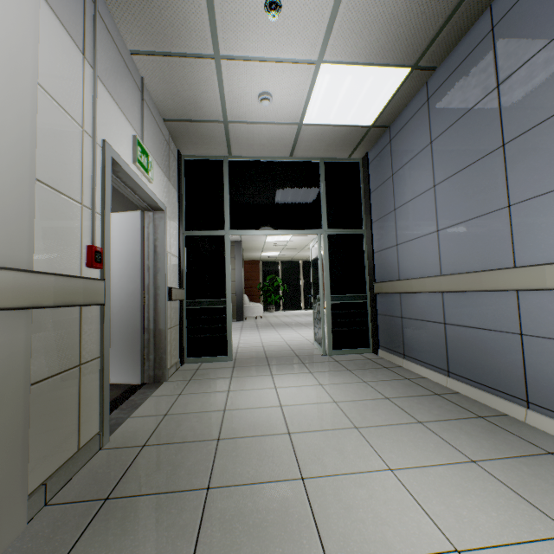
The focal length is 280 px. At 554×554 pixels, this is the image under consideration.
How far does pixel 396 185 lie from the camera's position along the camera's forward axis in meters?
3.74

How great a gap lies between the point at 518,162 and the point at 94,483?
3.46 m

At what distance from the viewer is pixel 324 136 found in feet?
13.3

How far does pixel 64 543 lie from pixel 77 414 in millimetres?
664

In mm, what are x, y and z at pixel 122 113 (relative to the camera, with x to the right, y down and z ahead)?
(-1330, -1405, 2385)

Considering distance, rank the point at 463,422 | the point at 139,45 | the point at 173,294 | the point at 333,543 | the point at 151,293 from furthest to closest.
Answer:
1. the point at 173,294
2. the point at 151,293
3. the point at 139,45
4. the point at 463,422
5. the point at 333,543

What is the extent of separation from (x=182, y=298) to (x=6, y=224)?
3026 mm

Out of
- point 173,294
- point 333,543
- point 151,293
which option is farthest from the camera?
point 173,294

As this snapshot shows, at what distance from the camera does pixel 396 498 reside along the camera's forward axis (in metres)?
1.33

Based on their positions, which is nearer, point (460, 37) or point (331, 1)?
point (331, 1)

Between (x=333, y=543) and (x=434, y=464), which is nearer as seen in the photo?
(x=333, y=543)

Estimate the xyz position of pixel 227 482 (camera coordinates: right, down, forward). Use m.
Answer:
(-0.27, 1.10, 1.49)

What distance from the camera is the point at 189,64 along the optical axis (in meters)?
2.73

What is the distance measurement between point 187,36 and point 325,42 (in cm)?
125

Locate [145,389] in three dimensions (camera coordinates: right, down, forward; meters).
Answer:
(-1.46, 1.25, 3.09)

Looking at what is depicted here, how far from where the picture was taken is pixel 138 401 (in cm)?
273

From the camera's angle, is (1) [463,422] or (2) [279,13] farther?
(2) [279,13]

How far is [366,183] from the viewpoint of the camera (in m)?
4.59

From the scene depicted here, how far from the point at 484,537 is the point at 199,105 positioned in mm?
4182

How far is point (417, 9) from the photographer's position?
7.43 feet

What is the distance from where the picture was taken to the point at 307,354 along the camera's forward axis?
4.60 m

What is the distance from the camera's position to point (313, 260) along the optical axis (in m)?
5.23

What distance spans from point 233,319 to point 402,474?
32.6ft
